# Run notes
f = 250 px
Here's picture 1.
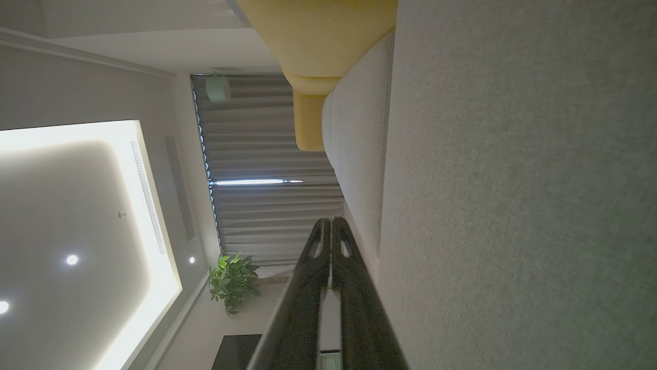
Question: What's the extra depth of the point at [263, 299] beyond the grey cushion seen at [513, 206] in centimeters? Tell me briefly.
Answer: Roughly 335 centimetres.

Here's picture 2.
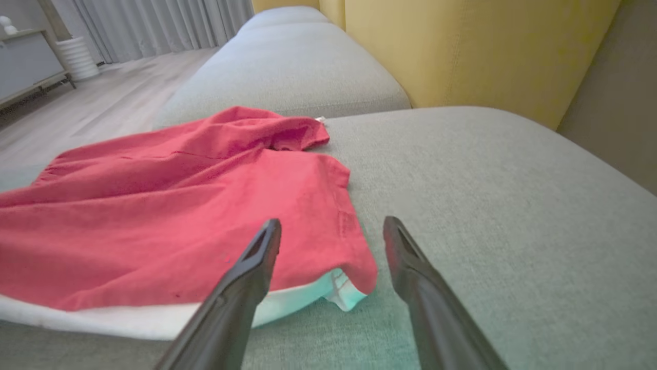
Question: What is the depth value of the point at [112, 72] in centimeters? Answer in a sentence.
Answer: It's about 247 centimetres away.

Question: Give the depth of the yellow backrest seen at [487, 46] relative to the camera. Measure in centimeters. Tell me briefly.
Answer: Looks like 41 centimetres.

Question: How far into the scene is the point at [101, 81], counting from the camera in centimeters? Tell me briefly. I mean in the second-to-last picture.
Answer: About 215 centimetres.

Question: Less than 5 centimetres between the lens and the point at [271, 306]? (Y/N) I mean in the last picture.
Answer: N

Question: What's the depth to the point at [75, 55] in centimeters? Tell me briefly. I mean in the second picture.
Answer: Roughly 218 centimetres.

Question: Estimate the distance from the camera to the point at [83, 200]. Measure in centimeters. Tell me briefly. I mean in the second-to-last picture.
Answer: Depth: 204 centimetres.

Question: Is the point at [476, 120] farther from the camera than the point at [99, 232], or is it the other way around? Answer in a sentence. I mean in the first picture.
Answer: The point at [99, 232], it's more distant.

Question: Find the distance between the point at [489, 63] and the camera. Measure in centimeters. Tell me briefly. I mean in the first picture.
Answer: Close to 16 centimetres.

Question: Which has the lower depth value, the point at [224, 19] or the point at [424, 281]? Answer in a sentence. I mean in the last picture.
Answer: That's the point at [424, 281].

